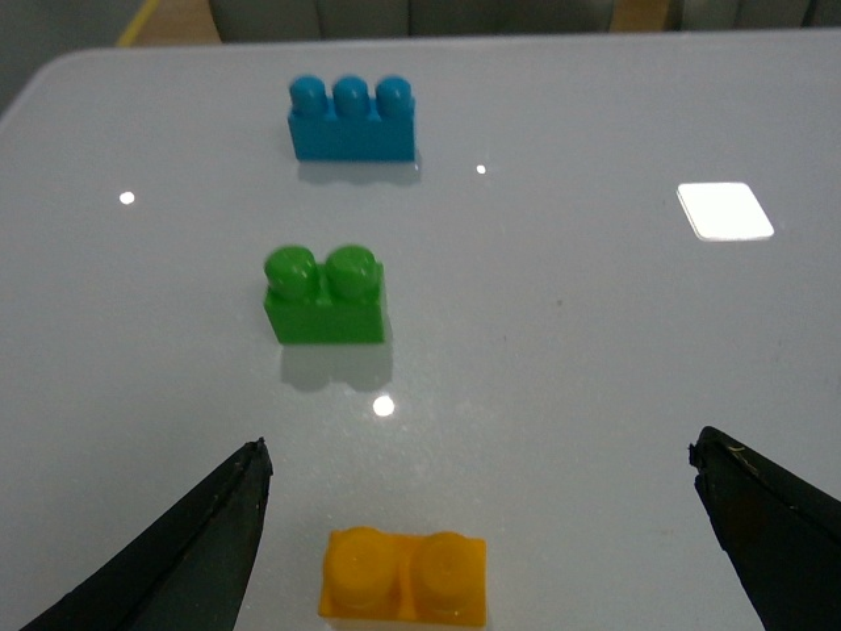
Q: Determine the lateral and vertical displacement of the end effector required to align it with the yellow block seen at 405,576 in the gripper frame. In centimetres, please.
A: Left by 1.4 cm and down by 10.5 cm
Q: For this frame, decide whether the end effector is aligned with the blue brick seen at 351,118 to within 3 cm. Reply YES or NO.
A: NO
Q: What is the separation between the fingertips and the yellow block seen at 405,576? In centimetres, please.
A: About 11.4 cm
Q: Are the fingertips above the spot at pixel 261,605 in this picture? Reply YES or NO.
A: YES
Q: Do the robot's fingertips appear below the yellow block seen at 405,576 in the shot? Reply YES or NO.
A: NO
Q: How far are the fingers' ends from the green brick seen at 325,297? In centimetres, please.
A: About 19.6 cm
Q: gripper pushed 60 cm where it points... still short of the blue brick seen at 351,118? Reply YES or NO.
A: NO
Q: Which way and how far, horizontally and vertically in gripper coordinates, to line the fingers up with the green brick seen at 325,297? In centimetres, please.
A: Left by 6.0 cm and down by 6.1 cm
